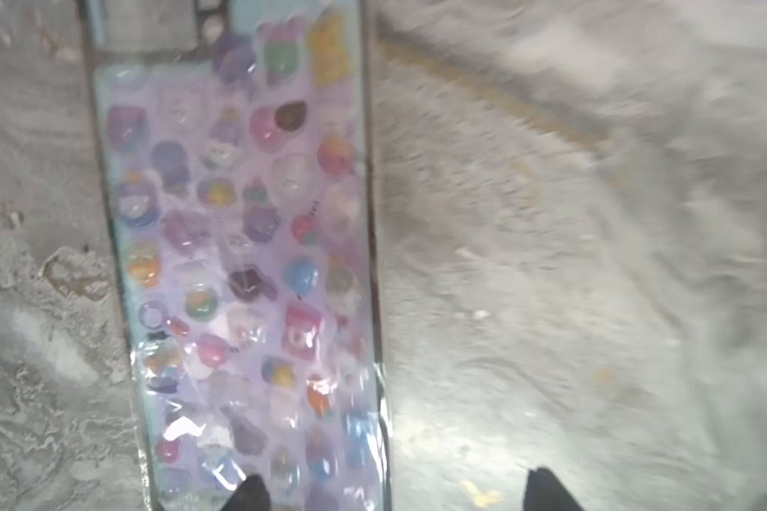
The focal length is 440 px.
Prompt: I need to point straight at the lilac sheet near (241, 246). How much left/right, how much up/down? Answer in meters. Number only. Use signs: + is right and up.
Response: (-0.051, +0.021)

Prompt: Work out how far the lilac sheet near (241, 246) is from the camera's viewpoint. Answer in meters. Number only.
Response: 0.145

